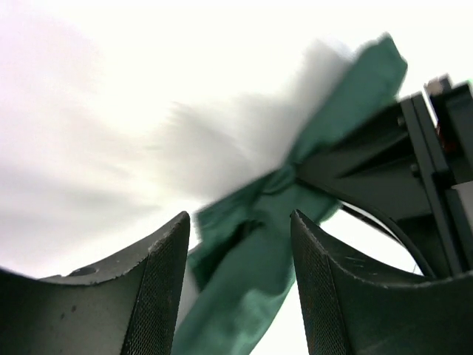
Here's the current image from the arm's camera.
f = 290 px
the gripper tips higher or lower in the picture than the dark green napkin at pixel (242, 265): higher
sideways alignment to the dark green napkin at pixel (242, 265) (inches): right: 0.1
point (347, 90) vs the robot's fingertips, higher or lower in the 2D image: higher
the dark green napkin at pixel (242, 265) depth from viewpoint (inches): 6.8
